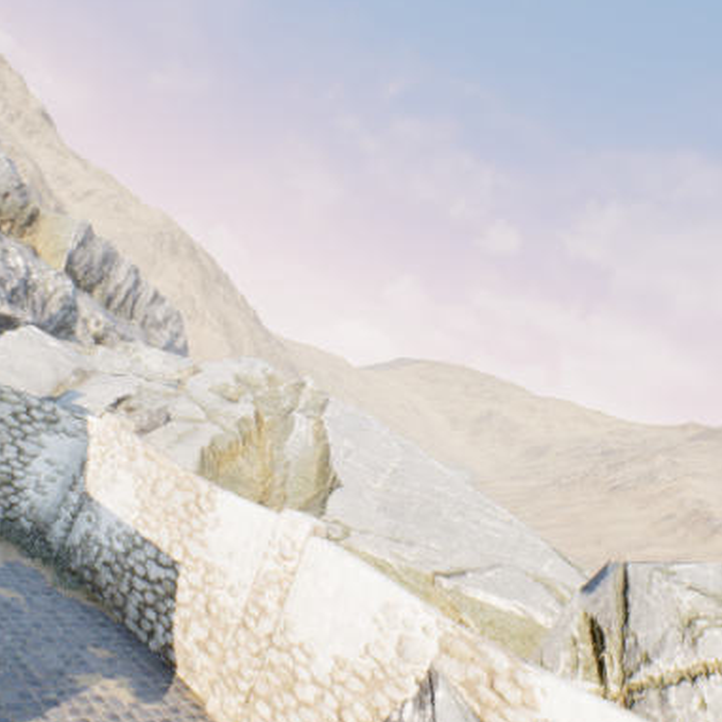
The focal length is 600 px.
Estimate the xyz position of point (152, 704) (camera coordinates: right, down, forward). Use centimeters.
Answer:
(-321, 515, 1008)

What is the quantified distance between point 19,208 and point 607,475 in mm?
75171

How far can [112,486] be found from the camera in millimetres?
14022

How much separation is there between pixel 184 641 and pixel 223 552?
5.25 feet

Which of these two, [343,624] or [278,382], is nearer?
[343,624]

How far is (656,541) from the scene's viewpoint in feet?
197

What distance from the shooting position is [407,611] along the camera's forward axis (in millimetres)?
9260

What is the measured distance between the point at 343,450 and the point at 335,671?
340 inches

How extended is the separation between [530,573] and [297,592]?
5001mm

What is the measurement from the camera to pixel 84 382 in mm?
19421

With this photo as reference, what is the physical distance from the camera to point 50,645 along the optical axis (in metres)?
10.5

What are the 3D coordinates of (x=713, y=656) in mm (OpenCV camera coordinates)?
(4589, 3770, 8512)

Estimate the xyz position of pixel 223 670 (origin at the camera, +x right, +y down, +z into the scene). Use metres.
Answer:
(-2.23, 4.90, 10.58)

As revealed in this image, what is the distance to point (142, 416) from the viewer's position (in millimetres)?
17426

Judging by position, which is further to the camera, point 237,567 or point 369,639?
point 237,567

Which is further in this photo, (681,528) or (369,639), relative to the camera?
(681,528)

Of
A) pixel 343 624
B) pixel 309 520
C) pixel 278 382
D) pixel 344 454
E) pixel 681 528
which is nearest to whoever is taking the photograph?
pixel 343 624

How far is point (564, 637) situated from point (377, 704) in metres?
3.19

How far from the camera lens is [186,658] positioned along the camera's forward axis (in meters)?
11.3

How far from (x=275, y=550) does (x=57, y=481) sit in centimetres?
706

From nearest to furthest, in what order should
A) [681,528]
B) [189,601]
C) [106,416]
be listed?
[189,601] → [106,416] → [681,528]

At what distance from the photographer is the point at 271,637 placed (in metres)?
10.4

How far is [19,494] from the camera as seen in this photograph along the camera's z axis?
48.5 feet
